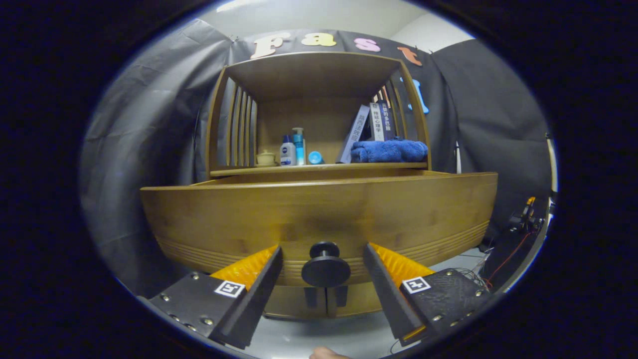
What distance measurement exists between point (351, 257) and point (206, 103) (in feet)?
3.245

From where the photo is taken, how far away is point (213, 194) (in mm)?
128

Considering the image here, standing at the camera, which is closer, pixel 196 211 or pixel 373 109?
pixel 196 211

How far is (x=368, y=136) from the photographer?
568mm

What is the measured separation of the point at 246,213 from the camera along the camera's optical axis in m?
0.132

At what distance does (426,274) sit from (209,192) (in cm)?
19.1

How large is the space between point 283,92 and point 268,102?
0.116 m

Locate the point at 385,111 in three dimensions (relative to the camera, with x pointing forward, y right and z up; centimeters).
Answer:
(49.1, 21.8, 29.9)

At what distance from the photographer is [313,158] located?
1.237 ft

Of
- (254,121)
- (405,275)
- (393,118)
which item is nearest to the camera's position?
(405,275)

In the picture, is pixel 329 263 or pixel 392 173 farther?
pixel 392 173

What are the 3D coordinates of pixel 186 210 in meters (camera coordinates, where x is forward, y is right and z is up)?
(0.130, -0.150, -0.031)

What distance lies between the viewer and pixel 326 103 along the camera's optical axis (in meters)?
0.649

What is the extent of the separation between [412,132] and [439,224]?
0.427 meters

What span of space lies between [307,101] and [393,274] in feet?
2.503

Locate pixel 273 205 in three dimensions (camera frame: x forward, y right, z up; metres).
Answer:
(0.132, -0.042, -0.019)

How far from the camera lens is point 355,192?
0.132 meters

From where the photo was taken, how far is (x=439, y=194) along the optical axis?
13.8cm

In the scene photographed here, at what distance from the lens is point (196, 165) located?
0.622m

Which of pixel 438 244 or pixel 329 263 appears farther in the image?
pixel 438 244

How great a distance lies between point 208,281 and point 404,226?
167mm

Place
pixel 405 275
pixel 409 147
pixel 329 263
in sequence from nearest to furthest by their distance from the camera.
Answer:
pixel 405 275
pixel 329 263
pixel 409 147

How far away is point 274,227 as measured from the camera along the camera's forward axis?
13.5 centimetres
